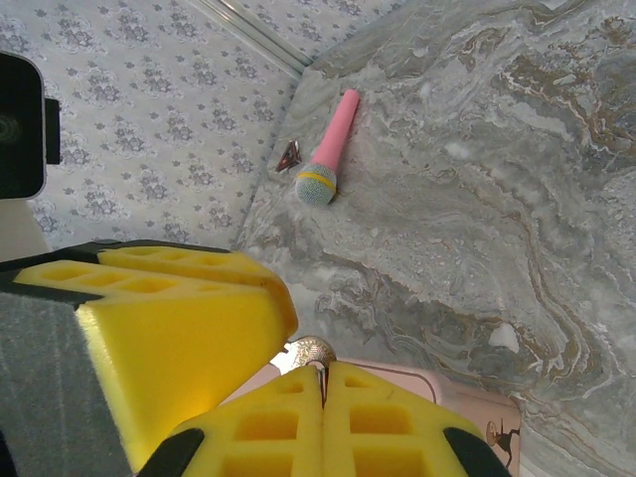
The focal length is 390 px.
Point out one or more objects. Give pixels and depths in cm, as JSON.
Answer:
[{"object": "key", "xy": [311, 350], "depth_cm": 10.5}]

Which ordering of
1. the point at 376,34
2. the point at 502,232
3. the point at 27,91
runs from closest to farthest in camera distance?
the point at 27,91 → the point at 502,232 → the point at 376,34

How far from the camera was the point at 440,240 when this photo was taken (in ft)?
1.105

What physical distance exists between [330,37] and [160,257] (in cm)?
70.8

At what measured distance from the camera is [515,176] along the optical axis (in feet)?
0.988

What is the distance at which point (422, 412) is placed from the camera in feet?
0.223

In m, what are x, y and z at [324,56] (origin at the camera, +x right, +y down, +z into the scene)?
(0.009, -0.335, 0.708)

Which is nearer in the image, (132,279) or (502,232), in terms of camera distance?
(132,279)

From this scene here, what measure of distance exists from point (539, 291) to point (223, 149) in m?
0.619

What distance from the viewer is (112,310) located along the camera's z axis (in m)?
0.073

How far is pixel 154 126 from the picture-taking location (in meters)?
0.668

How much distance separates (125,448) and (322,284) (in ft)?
1.243

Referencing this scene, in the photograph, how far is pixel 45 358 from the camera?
0.250 feet

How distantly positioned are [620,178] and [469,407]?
0.564 ft

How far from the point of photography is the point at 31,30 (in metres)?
0.568

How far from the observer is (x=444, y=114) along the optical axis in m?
0.392

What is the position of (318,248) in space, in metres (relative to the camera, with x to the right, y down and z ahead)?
(-0.001, 0.012, 0.484)

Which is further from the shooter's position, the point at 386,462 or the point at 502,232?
the point at 502,232
